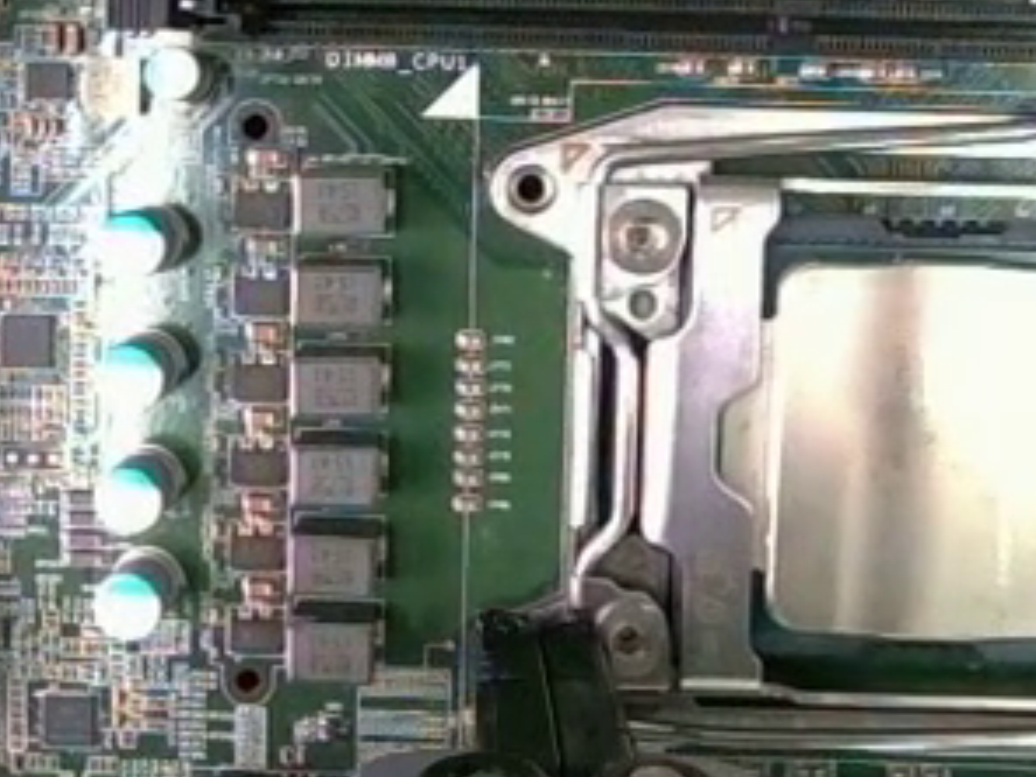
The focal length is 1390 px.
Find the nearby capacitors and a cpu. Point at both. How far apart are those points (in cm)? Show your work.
Nearby capacitors: pixel (134, 491), depth ≈ 15.8 cm
Cpu: pixel (939, 442), depth ≈ 15.5 cm
Offset in the image plane ≈ 9.1 cm
Depth offset = 15.8 − 15.5 = 0.3 cm
Distance = √(offset in the image plane² + depth offset²) = √(9.1² + 0.3²) = 9.1 cm
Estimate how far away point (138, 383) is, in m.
0.158
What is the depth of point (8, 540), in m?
0.168
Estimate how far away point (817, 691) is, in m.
0.163
